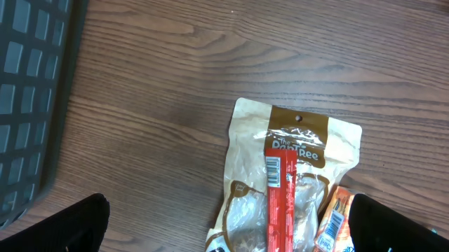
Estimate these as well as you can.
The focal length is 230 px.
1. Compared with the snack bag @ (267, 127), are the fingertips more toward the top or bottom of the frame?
bottom
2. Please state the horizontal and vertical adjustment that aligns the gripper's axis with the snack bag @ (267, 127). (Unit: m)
right by 0.050 m, down by 0.045 m
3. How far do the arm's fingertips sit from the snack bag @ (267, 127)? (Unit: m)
0.180 m
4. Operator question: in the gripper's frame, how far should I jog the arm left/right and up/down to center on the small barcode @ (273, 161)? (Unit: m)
right by 0.054 m, down by 0.071 m
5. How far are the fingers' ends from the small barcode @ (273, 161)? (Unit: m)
0.163 m
